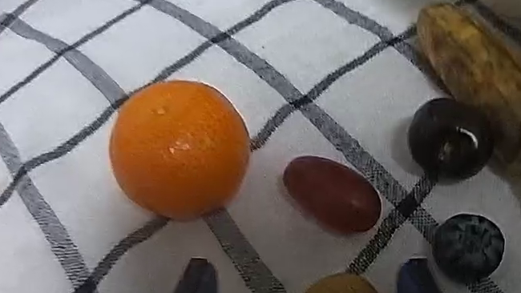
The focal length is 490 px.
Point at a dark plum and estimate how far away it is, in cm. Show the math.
Location: (450, 138)
Edge pixels: (420, 107), (479, 171)
Size in pixels = √((479 - 420)² + (171 - 107)²) = 87 px
True size ≈ 2.9 cm
Distance = focal length · true size / size in pixels = 490 · 2.9 / 87 = 16.3 cm
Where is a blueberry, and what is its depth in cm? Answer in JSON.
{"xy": [469, 246], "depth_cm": 13.2}
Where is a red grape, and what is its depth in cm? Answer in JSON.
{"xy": [330, 194], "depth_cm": 14.7}
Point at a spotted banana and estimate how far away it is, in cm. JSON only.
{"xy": [489, 82], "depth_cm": 15.8}
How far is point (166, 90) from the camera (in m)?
0.151
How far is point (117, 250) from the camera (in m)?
0.152
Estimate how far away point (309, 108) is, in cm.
18.9
